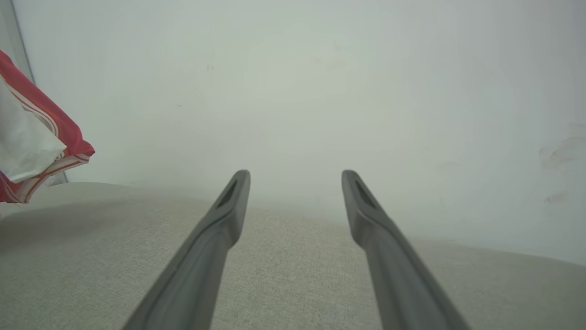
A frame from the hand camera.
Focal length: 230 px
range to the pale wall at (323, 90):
49.2 centimeters.
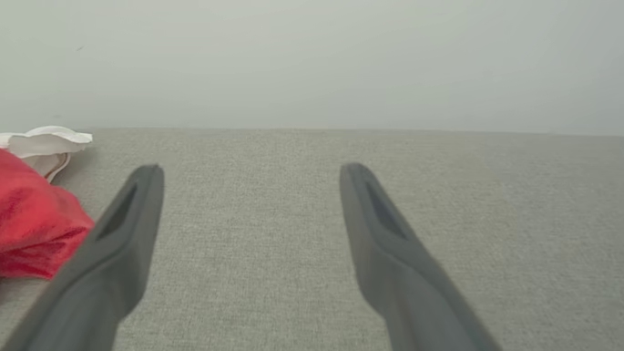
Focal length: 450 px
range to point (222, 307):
26.1 centimeters.
